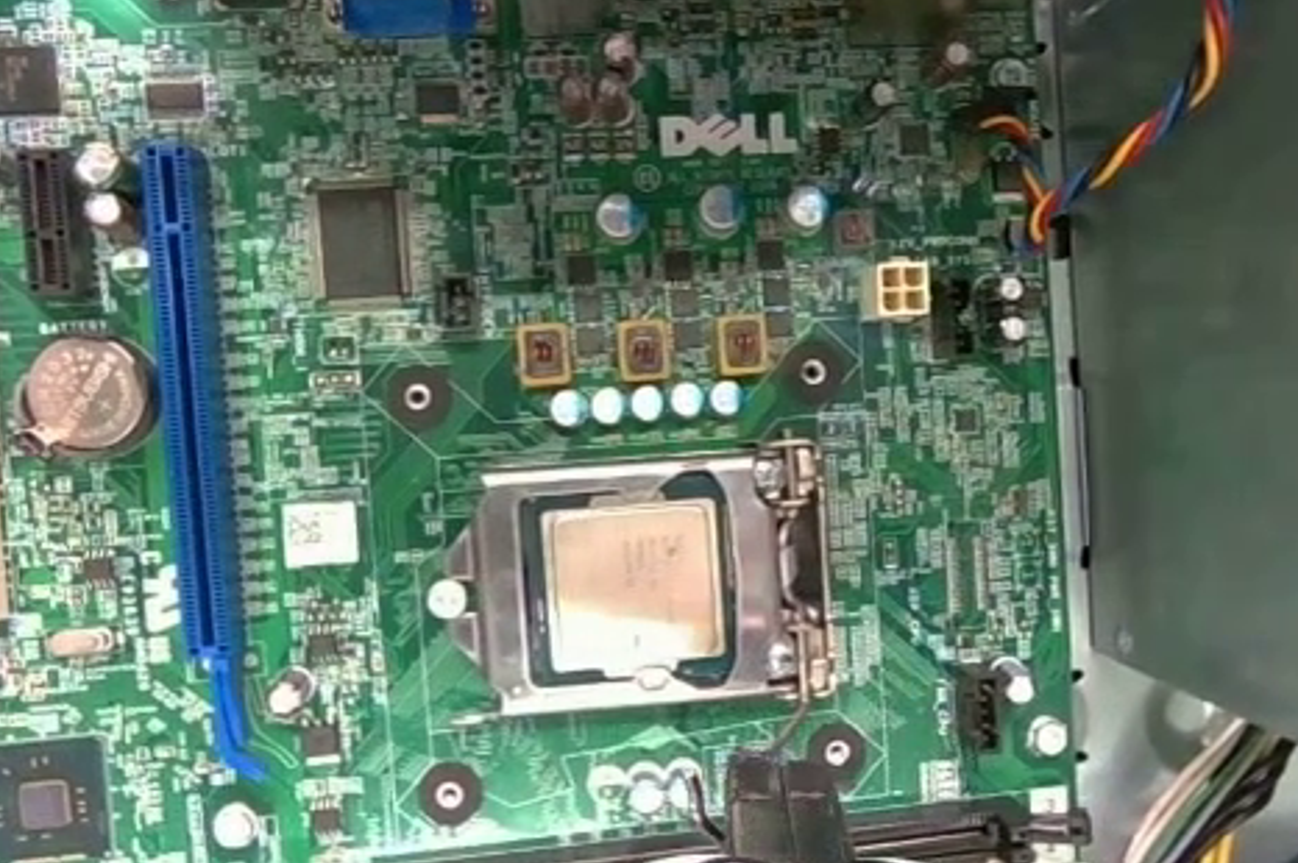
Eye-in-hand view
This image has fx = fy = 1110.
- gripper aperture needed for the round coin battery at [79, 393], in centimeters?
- approx. 2.4 cm
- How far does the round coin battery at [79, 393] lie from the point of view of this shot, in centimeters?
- approx. 19.3 cm
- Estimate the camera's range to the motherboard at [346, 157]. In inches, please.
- approx. 8.0 in
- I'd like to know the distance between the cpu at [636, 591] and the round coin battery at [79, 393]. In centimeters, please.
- approx. 10.5 cm
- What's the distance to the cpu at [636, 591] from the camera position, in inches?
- approx. 8.1 in
